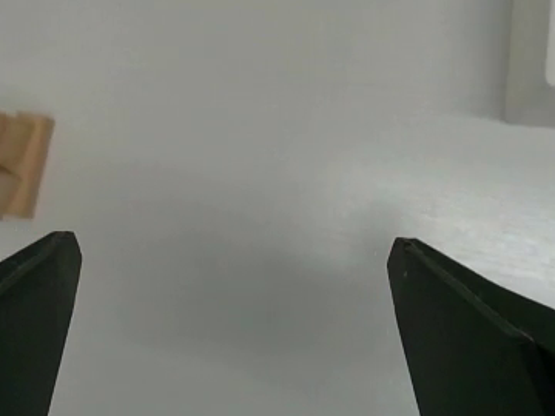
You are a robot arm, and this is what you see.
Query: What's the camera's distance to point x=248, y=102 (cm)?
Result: Approximately 41.0cm.
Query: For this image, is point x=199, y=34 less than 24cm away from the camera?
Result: no
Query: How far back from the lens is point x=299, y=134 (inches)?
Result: Around 15.9in.
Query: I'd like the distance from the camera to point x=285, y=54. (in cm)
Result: The depth is 40.8cm.
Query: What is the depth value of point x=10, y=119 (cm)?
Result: Point x=10, y=119 sits about 39.5cm away.
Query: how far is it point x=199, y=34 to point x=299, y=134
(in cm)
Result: My estimate is 10.2cm.
